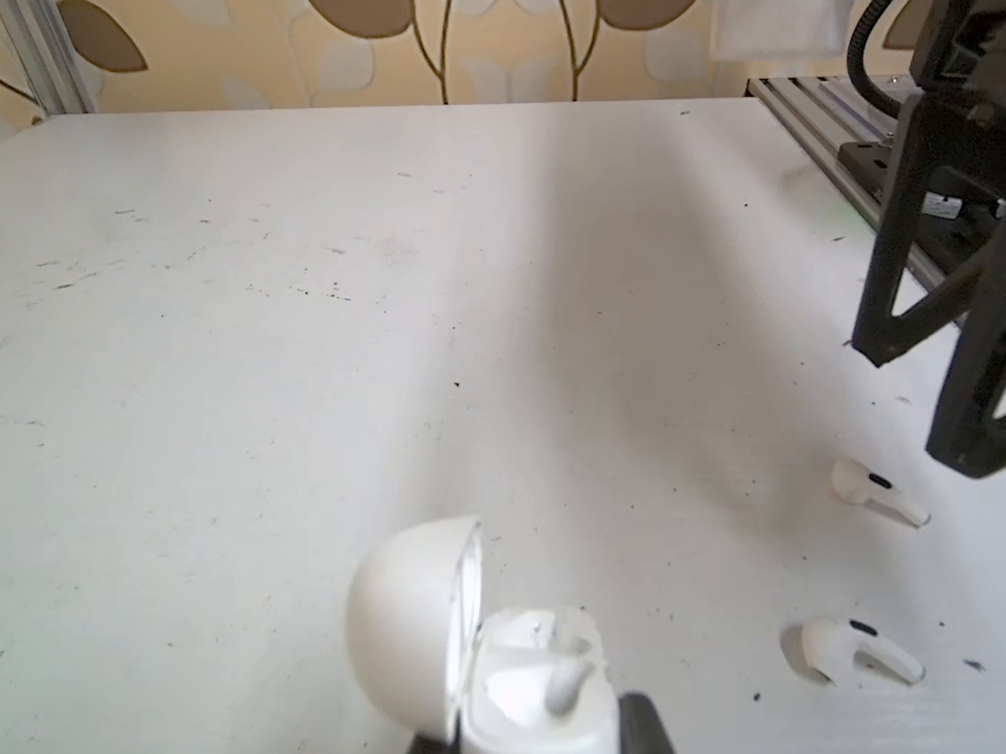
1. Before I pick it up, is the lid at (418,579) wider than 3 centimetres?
nope
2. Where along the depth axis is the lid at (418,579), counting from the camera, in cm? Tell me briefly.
The camera sees the lid at (418,579) at a depth of 8.5 centimetres.
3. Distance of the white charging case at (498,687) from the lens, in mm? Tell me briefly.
The estimated depth of the white charging case at (498,687) from the camera is 77 millimetres.
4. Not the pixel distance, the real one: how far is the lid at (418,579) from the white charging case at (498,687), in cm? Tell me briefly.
Between the lid at (418,579) and the white charging case at (498,687), the distance is 1.7 centimetres.
